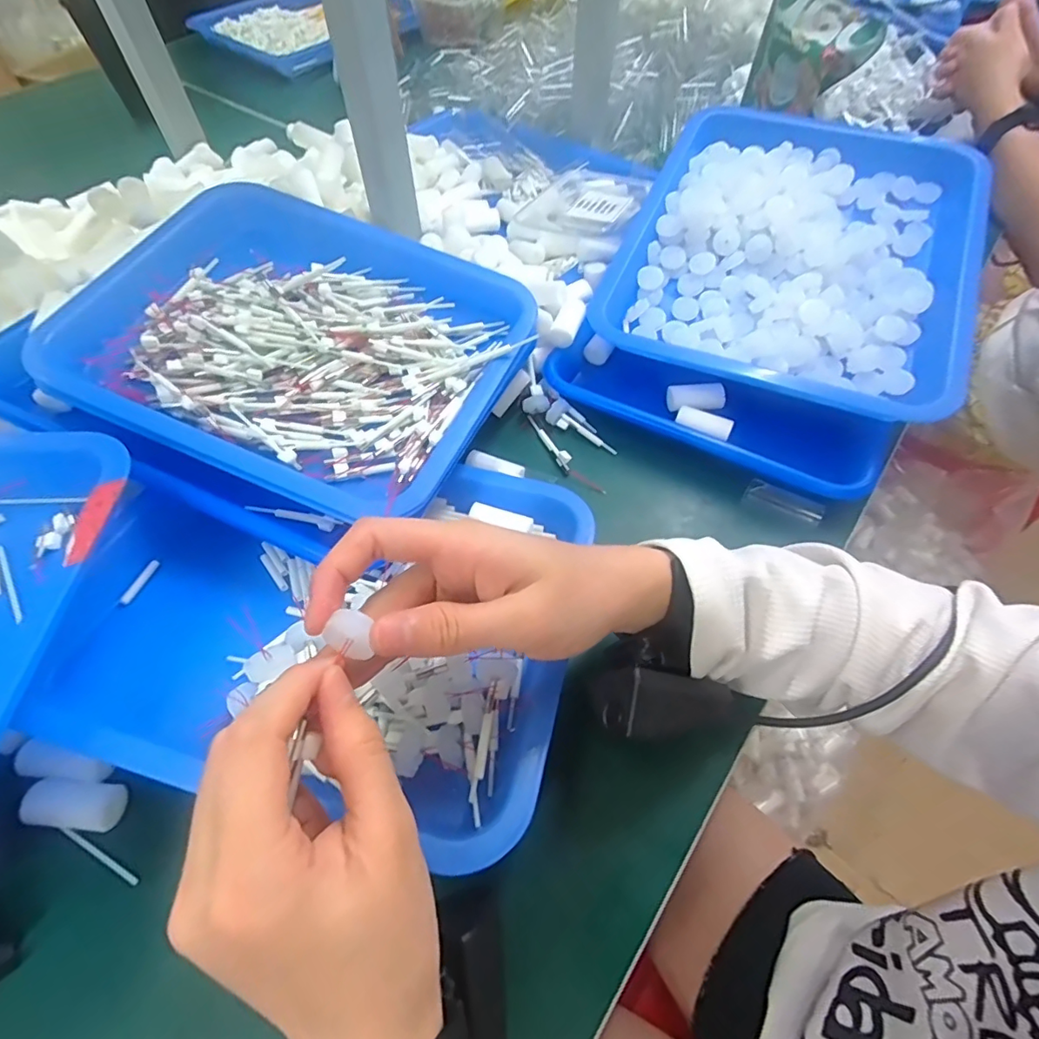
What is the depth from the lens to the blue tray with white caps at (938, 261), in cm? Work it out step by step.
Edge pixels: (599, 284), (973, 347)
Real span across the line of sight ≈ 31.6 cm
Span in the image = sqrt((973 - 599)^2 + (347 - 284)^2) = 379 px
Focal length ≈ 520 px
Depth = focal length * real span / span in the image = 520 * 31.6 / 379 = 43.4 cm
